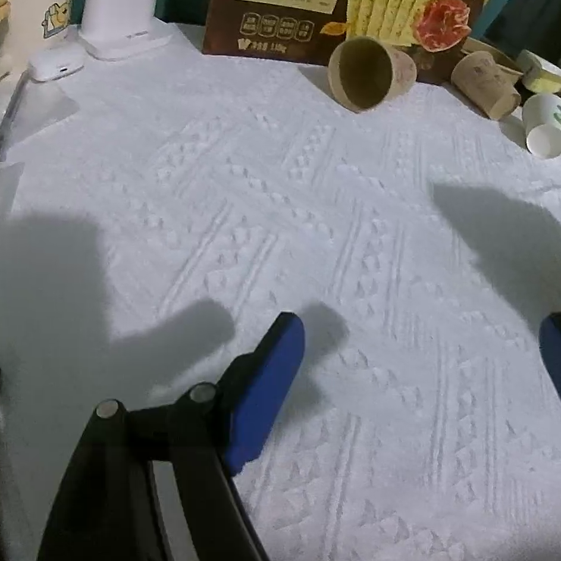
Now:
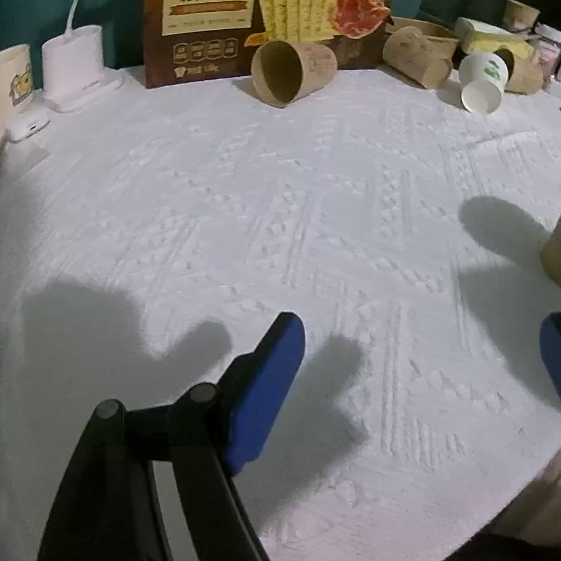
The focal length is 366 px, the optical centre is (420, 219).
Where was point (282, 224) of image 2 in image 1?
[374, 258]
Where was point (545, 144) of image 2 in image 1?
out of view
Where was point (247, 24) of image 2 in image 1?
[329, 9]
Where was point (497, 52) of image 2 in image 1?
[559, 95]
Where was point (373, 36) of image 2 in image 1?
[448, 53]
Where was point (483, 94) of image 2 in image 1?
[549, 139]
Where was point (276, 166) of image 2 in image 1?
[360, 184]
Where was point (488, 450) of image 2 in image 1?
out of view
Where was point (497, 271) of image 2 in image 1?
out of view
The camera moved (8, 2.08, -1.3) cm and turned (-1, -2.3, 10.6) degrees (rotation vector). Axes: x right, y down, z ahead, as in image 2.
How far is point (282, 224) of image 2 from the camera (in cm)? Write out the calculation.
Match in image 1: (374, 258)
Lens distortion: too large to triangulate
Estimated depth ≈ 23.9 cm
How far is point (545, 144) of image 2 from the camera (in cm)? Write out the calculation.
Match in image 1: out of view, so can't triangulate
Estimated depth ≈ 46.2 cm
